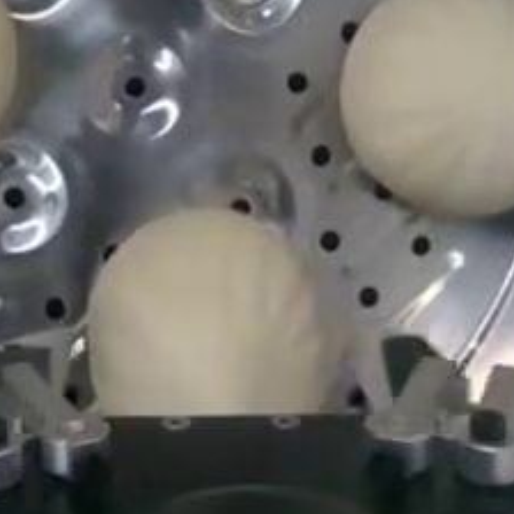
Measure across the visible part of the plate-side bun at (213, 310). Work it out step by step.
True size ≈ 7.1 cm
Edges: (90, 310), (317, 310)
Size in the image = 317 − 90 = 227 px
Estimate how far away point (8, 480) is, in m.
0.14
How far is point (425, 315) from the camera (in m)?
0.24
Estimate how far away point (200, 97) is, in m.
0.24
